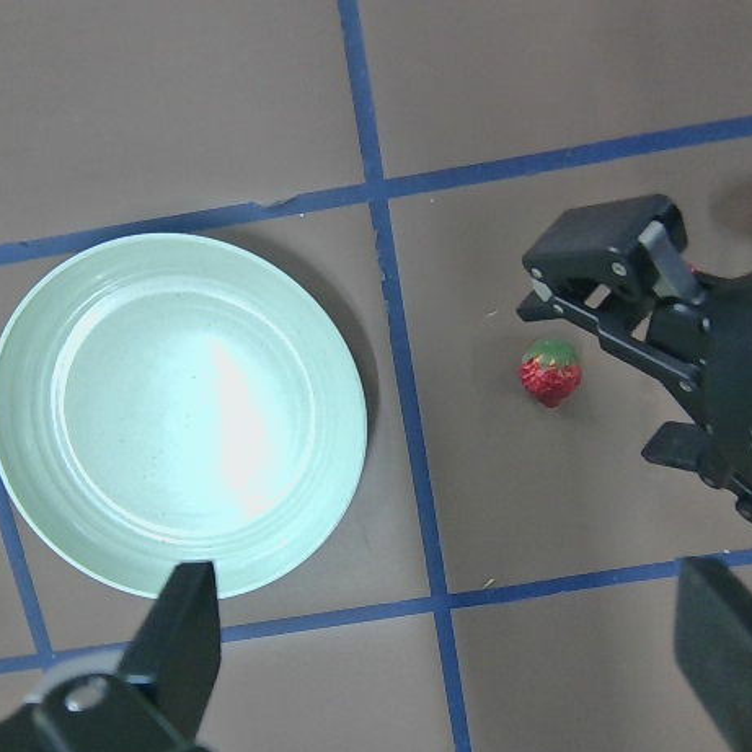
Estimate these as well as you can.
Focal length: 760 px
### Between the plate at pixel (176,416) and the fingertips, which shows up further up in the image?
the plate at pixel (176,416)

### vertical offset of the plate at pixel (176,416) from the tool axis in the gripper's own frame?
0.030 metres down

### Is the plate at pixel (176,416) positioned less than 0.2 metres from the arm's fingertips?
no

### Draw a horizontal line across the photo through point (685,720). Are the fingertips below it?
no

